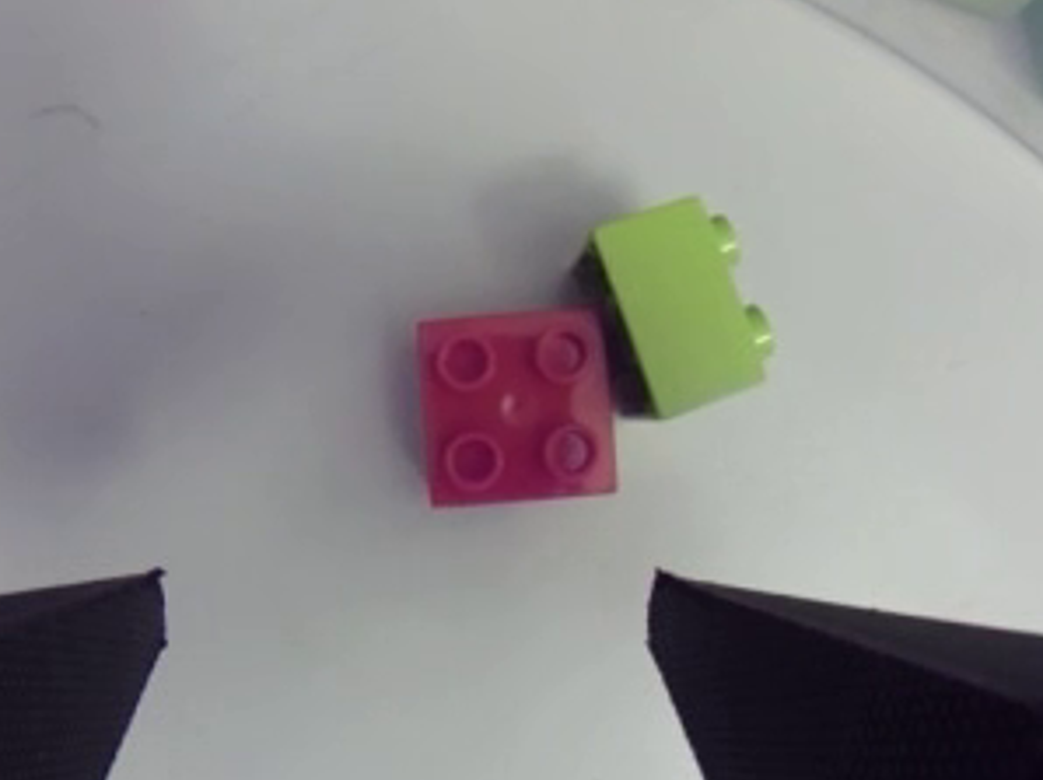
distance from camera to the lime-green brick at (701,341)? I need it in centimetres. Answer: 12
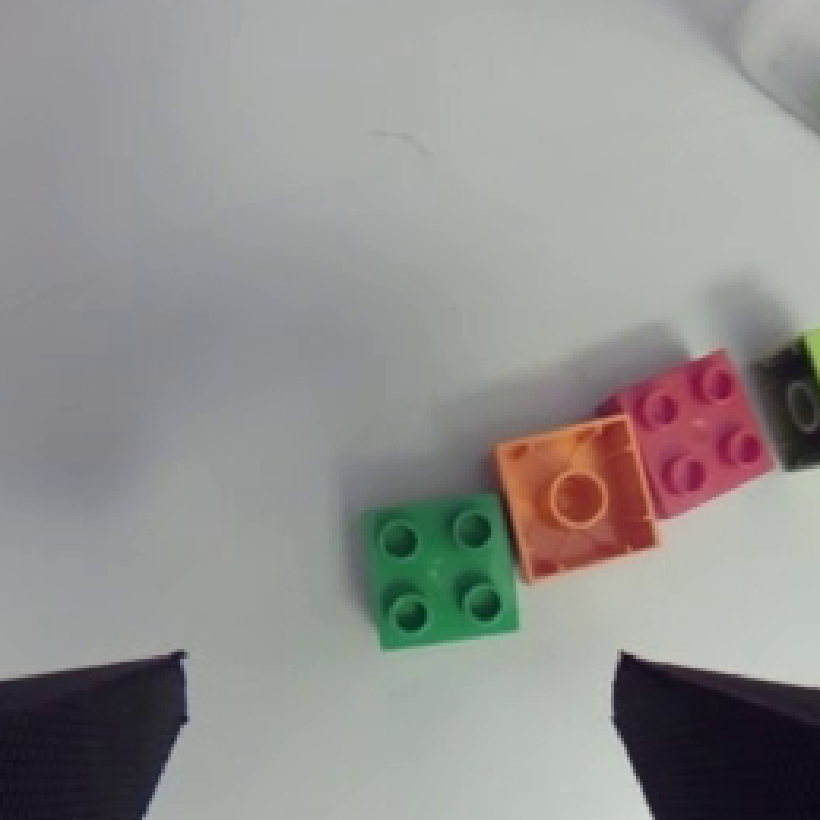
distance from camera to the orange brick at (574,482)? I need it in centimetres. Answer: 16
